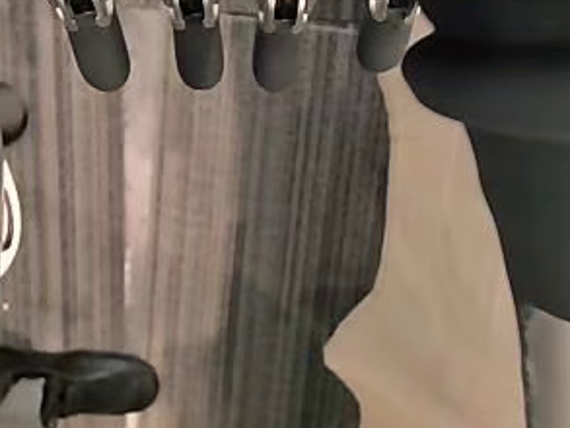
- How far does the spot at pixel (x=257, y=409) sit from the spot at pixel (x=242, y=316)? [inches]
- ~5 inches
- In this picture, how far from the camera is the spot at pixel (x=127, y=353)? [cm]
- ~66 centimetres
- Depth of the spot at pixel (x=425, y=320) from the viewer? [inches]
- ~16 inches
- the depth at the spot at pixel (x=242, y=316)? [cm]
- ~68 centimetres
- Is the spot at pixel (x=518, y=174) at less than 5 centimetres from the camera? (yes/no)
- no
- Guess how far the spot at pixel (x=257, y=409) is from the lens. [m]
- ~0.72 metres
